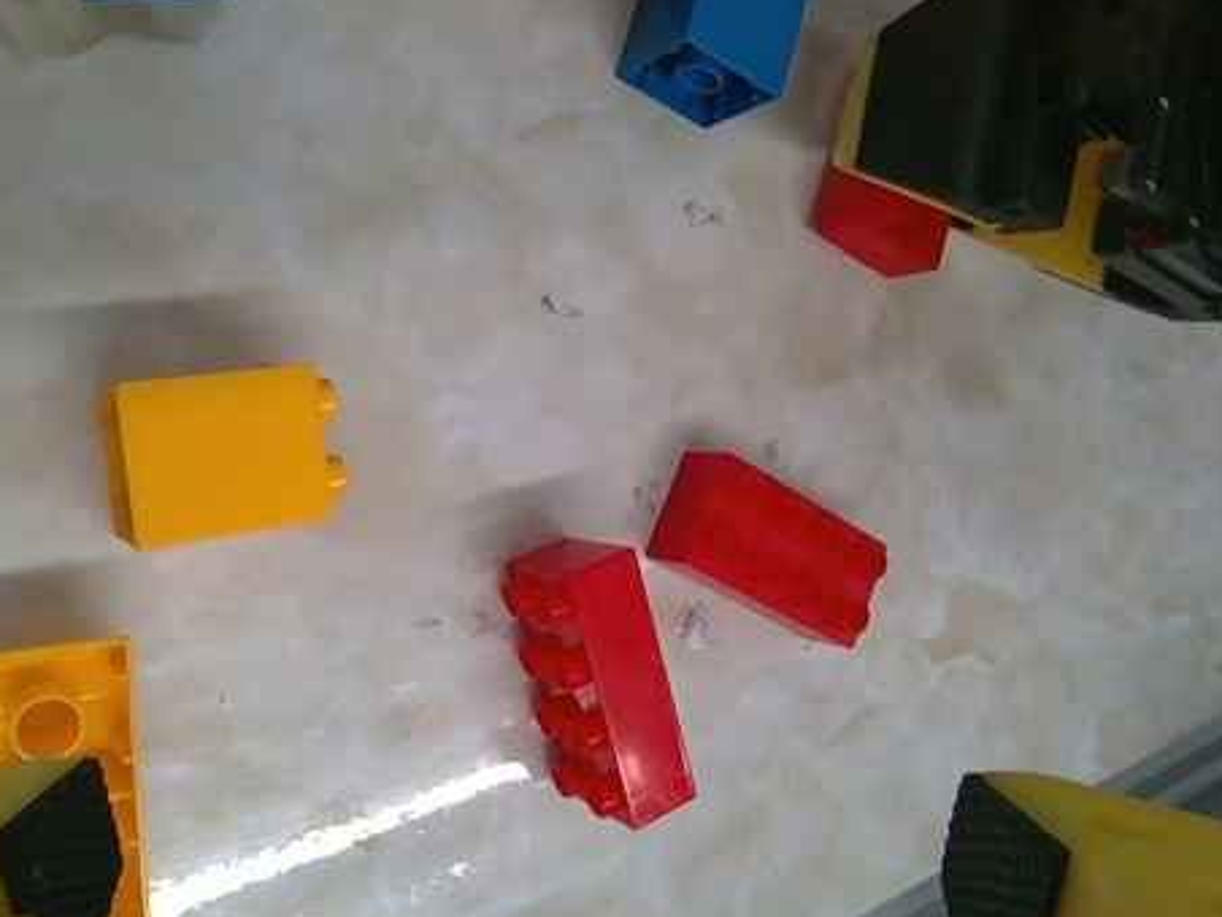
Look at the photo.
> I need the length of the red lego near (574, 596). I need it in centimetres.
6.8 centimeters
